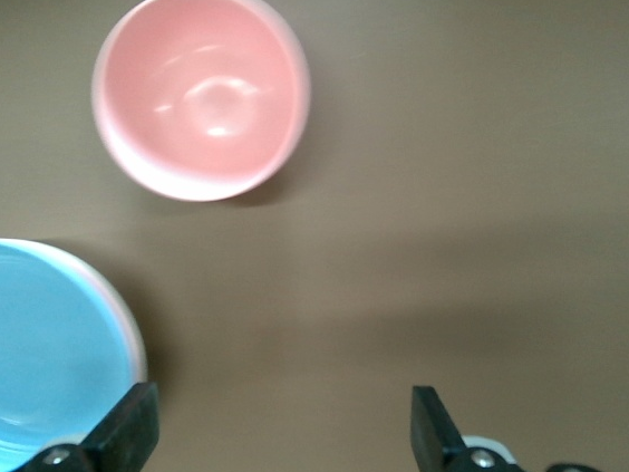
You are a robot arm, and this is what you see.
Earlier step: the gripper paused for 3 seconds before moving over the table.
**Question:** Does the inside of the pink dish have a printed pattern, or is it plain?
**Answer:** It is plain and glossy, with a few bright reflections.

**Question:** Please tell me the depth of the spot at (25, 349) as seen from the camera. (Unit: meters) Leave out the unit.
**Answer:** 0.341

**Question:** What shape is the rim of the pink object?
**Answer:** Round, like a circle

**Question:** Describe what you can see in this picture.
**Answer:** A pink bowl and a partly visible blue dish with a pale outside rest on a plain grayish-brown surface, with dark gripper fingers at the bottom edge.

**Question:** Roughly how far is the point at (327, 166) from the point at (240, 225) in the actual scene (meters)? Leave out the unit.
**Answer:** 0.083

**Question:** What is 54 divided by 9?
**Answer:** 6

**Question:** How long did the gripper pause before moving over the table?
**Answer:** 3 seconds

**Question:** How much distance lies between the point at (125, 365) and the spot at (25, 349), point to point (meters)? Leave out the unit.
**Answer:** 0.088

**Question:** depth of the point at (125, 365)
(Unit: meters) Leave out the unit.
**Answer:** 0.326

